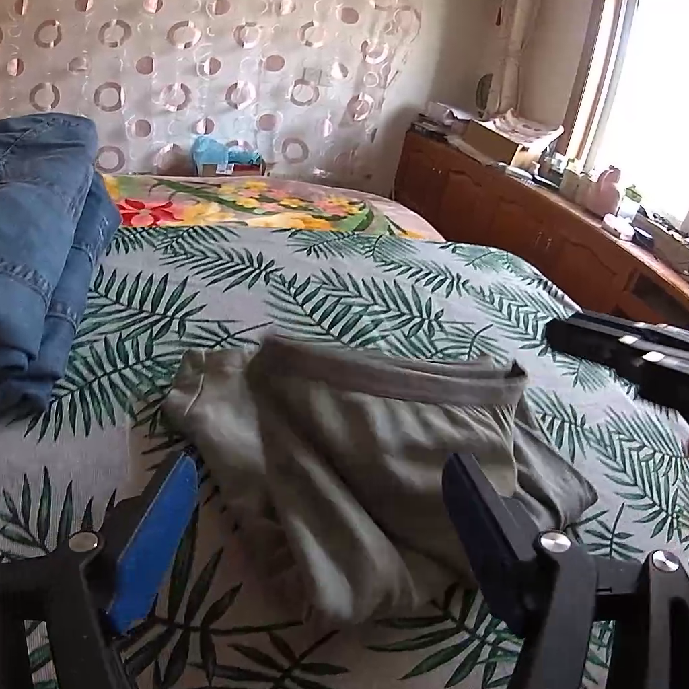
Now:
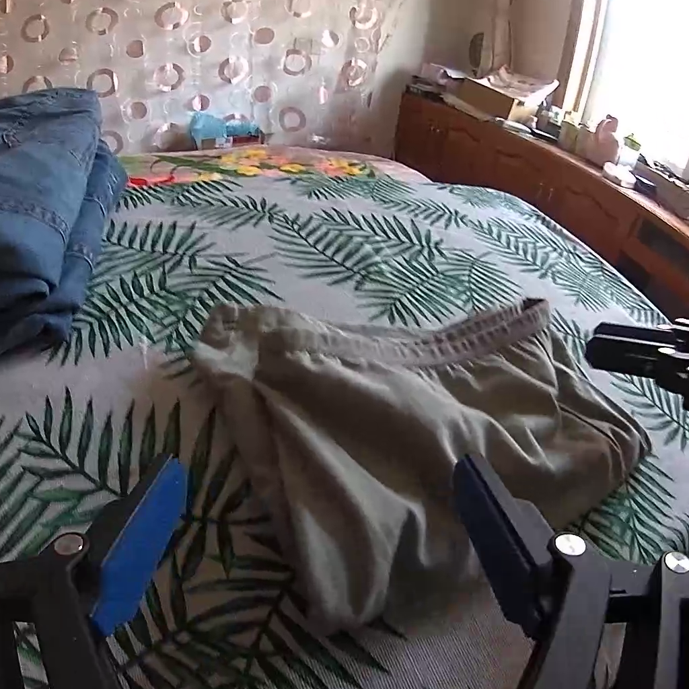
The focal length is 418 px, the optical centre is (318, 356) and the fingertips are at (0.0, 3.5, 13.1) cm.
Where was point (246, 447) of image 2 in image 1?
[231, 549]
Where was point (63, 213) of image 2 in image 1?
[46, 272]
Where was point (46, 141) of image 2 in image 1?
[35, 182]
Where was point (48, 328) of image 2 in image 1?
[26, 397]
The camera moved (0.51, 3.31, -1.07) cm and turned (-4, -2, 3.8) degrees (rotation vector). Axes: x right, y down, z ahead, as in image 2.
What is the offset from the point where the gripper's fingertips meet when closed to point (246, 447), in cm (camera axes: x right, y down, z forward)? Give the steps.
Match in image 1: (231, 549)
Lens distortion: too large to triangulate
Depth by eye ≈ 15.9 cm
Right of the camera ≈ -2.8 cm
Down from the camera ≈ 3.6 cm
Offset = (right, down, depth) − fingertips = (-2.8, 3.6, 15.9) − (0.0, 3.5, 13.1) = (-2.8, 0.1, 2.8) cm
Between the fingers? no
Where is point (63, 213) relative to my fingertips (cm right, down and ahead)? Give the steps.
Match in image 1: (46, 272)
Lens distortion: too large to triangulate
Depth by eye ≈ 19.6 cm
Right of the camera ≈ -14.6 cm
Down from the camera ≈ -8.2 cm
Offset = (right, down, depth) − fingertips = (-14.6, -8.2, 19.6) − (0.0, 3.5, 13.1) = (-14.6, -11.7, 6.5) cm
Between the fingers? no
